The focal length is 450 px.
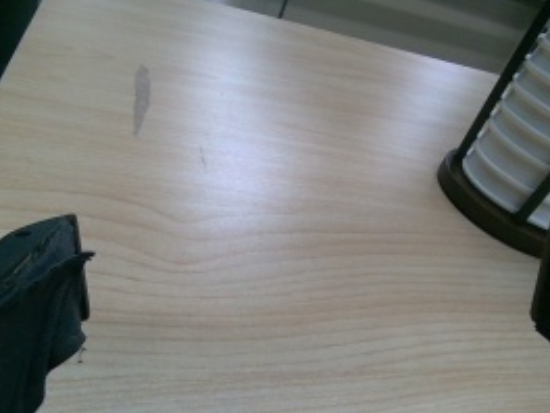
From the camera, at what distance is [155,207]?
7.81 inches

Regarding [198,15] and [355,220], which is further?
[198,15]

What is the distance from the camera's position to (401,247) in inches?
9.14

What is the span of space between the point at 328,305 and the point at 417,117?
25.6 cm

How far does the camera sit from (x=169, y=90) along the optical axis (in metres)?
0.291

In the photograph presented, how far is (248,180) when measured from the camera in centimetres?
23.8

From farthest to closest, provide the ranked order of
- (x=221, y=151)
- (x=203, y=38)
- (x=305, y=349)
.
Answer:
(x=203, y=38) → (x=221, y=151) → (x=305, y=349)

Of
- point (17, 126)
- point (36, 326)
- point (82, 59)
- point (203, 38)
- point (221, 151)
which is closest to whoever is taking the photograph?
point (36, 326)

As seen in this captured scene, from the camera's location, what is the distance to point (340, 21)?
168.1 centimetres

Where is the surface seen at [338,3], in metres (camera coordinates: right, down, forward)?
(0.224, -0.721, 1.637)

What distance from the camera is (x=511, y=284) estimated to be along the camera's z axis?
236mm

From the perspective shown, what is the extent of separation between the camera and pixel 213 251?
0.188 m

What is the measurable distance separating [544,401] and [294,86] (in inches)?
10.55

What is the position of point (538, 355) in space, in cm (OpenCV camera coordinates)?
(11.6, 6.6, 19.9)

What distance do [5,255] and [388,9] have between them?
183.2cm

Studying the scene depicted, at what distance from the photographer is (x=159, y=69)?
1.026 feet

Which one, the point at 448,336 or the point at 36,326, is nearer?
the point at 36,326

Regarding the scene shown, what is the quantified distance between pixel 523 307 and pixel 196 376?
16.8 cm

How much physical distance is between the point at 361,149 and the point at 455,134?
4.90 inches

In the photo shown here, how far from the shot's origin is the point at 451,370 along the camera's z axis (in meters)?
0.176

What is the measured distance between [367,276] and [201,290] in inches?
3.10

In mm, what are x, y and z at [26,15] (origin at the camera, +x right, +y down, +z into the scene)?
(-727, -556, 1310)

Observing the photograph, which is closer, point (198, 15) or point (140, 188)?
point (140, 188)
